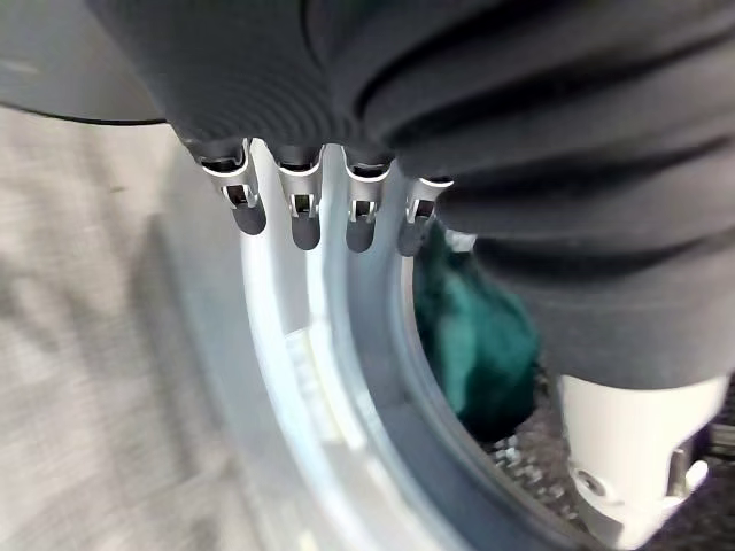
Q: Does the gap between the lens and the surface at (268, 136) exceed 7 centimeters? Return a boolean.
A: True
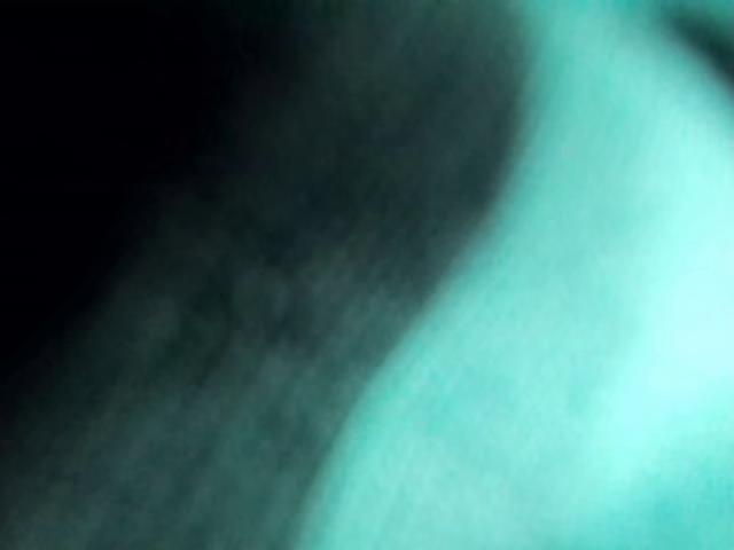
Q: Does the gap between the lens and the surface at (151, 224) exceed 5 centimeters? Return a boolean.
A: False
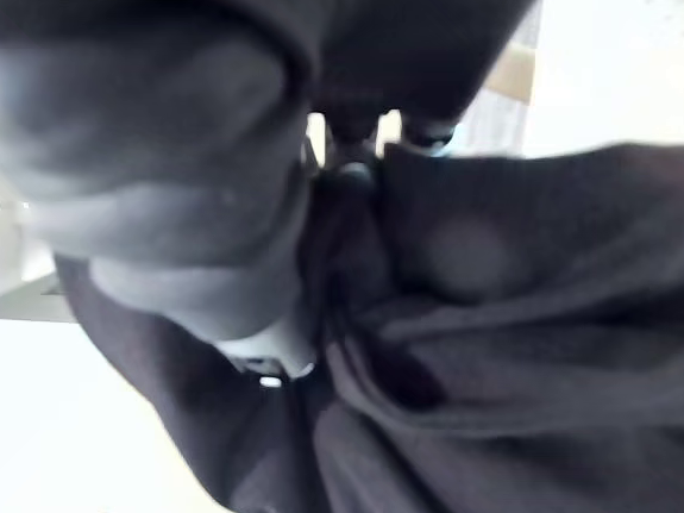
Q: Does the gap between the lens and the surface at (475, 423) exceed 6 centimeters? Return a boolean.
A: True
